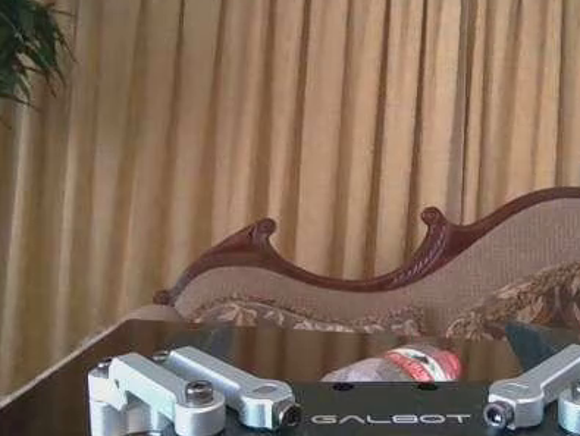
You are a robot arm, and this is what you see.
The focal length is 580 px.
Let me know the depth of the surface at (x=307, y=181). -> about 2489 mm
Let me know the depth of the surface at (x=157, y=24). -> about 2475 mm
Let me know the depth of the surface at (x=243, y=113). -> about 2484 mm
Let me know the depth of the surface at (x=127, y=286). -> about 2550 mm
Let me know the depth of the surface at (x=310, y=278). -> about 1953 mm
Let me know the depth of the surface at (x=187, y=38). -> about 2478 mm
